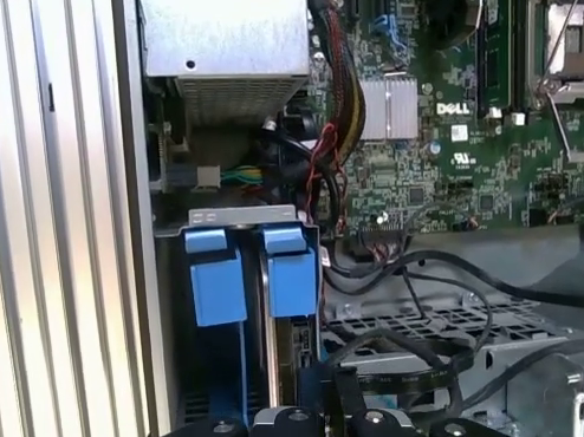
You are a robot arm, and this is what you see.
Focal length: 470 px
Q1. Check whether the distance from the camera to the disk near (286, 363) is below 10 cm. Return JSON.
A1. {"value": false}

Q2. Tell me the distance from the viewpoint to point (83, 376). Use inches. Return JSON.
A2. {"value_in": 13.0}

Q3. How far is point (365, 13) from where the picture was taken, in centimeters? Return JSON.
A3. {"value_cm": 33.7}

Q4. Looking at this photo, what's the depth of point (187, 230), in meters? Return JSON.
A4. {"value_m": 0.190}

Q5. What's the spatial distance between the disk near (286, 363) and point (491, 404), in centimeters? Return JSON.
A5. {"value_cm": 15.9}

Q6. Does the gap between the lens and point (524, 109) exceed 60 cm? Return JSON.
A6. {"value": false}

